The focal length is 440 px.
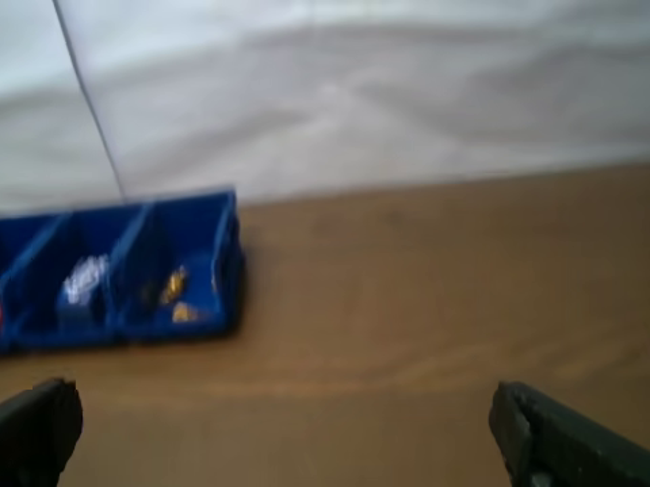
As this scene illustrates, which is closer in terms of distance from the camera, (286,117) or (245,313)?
(245,313)

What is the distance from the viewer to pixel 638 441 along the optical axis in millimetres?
295

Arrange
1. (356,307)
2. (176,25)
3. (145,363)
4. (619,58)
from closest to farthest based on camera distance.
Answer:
(145,363)
(356,307)
(176,25)
(619,58)

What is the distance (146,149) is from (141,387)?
0.33 metres

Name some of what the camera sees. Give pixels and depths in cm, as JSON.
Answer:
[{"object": "tray", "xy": [184, 325], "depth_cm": 37.6}]

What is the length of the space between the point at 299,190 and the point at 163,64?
23.1 centimetres

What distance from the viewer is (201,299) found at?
1.475 feet

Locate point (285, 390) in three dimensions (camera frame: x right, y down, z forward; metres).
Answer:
(-0.032, 0.116, 0.348)

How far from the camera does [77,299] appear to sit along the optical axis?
0.39 meters

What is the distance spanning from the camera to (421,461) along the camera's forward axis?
291mm

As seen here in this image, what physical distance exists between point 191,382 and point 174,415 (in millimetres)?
34

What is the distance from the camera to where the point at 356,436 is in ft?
1.02

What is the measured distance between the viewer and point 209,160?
577 millimetres

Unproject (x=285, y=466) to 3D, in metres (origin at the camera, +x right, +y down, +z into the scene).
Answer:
(-0.027, 0.150, 0.295)

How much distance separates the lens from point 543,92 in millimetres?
555

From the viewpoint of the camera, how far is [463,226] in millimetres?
529

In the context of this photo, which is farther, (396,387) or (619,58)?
(619,58)

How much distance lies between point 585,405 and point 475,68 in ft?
1.26
